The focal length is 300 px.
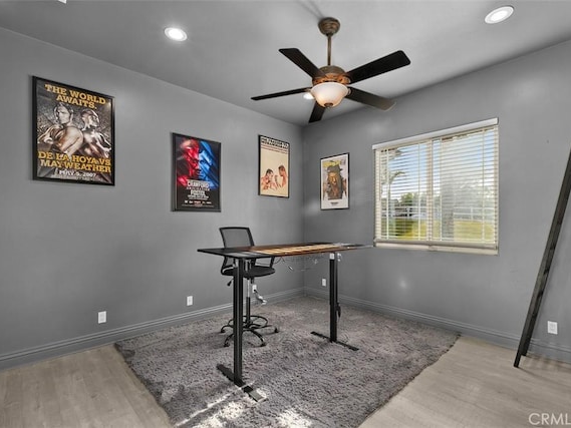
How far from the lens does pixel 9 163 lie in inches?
97.7

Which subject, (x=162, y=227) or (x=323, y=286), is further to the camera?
(x=323, y=286)

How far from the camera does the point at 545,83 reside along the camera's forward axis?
8.94 ft

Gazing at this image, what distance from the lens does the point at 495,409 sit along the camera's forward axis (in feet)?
6.39

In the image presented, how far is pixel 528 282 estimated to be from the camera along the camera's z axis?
9.28 feet

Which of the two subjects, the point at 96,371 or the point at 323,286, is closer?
the point at 96,371

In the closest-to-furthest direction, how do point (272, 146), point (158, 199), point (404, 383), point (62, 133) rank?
point (404, 383), point (62, 133), point (158, 199), point (272, 146)

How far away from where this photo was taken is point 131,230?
317 cm

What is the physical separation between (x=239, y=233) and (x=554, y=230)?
296 centimetres

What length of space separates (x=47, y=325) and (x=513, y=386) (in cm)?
384

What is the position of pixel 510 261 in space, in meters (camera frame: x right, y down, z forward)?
(2.21, 0.46, 2.93)

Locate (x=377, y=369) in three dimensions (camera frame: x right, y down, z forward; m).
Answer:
(0.76, 1.29, 2.46)

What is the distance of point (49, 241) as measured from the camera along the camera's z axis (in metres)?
2.66

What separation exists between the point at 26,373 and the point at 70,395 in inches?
25.0

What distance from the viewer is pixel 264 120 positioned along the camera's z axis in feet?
14.7

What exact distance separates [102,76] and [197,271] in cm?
232

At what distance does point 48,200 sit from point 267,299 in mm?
2943

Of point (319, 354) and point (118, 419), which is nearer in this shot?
point (118, 419)

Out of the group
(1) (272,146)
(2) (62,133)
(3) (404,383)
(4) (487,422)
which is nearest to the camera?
(4) (487,422)

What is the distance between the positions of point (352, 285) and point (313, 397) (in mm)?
2373

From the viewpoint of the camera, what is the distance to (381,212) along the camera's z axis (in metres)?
4.04

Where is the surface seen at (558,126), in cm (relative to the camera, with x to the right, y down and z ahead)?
(244, -78, 266)

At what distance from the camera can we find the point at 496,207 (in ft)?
9.95
